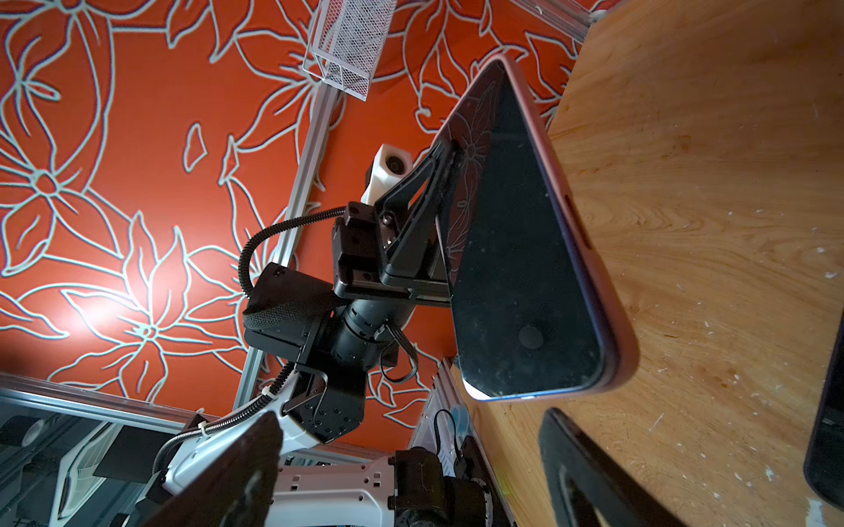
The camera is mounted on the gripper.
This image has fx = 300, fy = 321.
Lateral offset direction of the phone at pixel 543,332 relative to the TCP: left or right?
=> Right.
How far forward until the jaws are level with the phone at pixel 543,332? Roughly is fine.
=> 3 cm.
